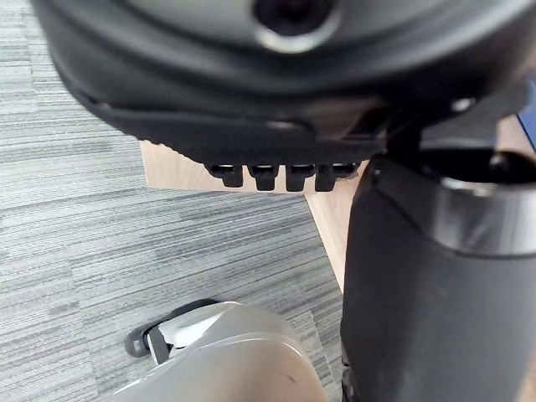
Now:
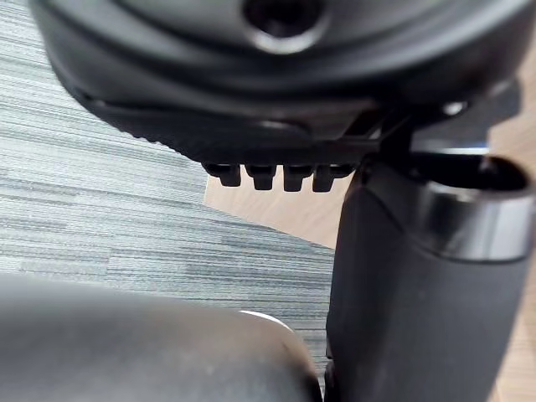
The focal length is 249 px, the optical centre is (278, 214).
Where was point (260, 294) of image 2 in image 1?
[236, 254]
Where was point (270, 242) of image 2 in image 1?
[229, 204]
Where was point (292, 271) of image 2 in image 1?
[259, 225]
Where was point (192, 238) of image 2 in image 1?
[149, 224]
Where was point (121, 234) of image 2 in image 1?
[73, 243]
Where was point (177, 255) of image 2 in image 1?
[141, 246]
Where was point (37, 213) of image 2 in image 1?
out of view
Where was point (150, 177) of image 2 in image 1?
[76, 174]
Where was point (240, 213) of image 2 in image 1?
[191, 186]
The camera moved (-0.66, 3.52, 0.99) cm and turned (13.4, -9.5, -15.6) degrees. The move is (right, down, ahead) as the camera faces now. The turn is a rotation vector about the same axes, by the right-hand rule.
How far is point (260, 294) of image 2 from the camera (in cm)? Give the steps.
In image 1: (236, 254)
Lens distortion: small
With the camera's turn undone = (236, 254) rotated by (-13.4, 9.5, 15.6) degrees = (258, 307)
Parallax in y = 307 - 294 = 13 px
Pixels from centre = 307 - 214 = 93 px
Depth = (focal length * move down - pixels from centre * move ahead) / parallax = (249 * 3.52 - 93 * 0.99) / 13 = (876.48 - 92.07) / 13 = 784.41 / 13 = 60.3 cm
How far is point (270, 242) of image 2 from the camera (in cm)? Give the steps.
In image 1: (229, 204)
Lens distortion: small
With the camera's turn undone = (229, 204) rotated by (-13.4, 9.5, 15.6) degrees = (267, 255)
Parallax in y = 255 - 242 = 13 px
Pixels from centre = 255 - 214 = 41 px
Depth = (focal length * move down - pixels from centre * move ahead) / parallax = (249 * 3.52 - 41 * 0.99) / 13 = (876.48 - 40.59) / 13 = 835.89 / 13 = 64.3 cm
